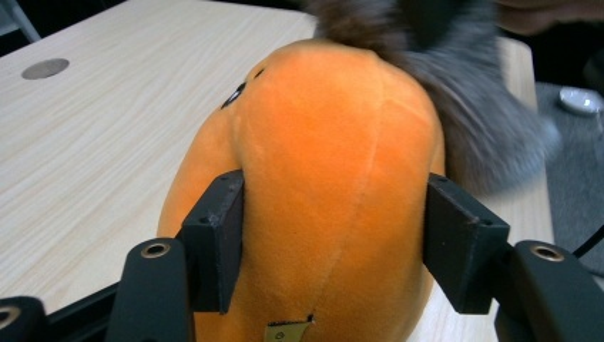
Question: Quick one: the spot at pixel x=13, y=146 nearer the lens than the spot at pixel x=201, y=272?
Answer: no

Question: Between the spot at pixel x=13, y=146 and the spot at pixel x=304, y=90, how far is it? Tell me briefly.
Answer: Just about 316 mm.

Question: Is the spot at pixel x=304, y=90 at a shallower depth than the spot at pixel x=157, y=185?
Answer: yes

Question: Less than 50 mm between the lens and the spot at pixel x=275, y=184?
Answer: no

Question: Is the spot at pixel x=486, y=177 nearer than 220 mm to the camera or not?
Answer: yes

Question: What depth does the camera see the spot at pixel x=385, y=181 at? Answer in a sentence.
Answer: The depth is 77 mm.

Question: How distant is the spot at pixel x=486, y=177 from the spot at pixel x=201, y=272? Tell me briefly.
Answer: Roughly 103 mm in a straight line.

